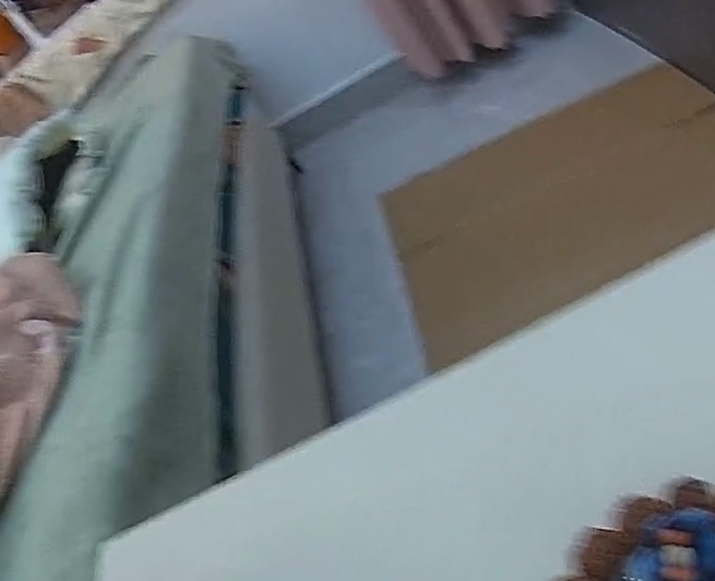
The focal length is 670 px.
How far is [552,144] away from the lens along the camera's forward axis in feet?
4.065

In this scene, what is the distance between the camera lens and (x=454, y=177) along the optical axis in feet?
4.371

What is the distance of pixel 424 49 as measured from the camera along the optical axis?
1543 mm

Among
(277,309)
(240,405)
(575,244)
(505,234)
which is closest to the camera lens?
(240,405)

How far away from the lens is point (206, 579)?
296mm

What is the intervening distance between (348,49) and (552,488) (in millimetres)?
1616

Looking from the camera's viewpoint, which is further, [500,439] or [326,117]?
[326,117]

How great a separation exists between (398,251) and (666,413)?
101.7 centimetres

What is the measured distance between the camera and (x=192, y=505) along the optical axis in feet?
1.112

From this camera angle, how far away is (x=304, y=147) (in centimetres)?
181.7

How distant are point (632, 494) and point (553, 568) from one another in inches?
1.56

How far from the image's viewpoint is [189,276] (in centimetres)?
72.1

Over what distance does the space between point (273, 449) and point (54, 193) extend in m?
0.527

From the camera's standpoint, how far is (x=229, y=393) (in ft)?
2.237

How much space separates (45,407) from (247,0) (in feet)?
4.382

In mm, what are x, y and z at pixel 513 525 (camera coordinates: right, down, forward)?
(60, 86, 238)

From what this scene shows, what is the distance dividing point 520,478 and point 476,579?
0.044 meters

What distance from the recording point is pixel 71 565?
370 mm

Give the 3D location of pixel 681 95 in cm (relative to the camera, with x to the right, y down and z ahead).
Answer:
(61.0, -41.1, 115.4)

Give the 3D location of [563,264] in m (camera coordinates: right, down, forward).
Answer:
(0.312, -0.051, 1.000)

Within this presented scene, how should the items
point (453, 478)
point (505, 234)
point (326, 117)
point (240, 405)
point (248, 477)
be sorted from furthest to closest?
point (326, 117)
point (505, 234)
point (240, 405)
point (248, 477)
point (453, 478)

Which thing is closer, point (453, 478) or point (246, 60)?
point (453, 478)

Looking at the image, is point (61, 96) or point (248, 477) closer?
point (248, 477)
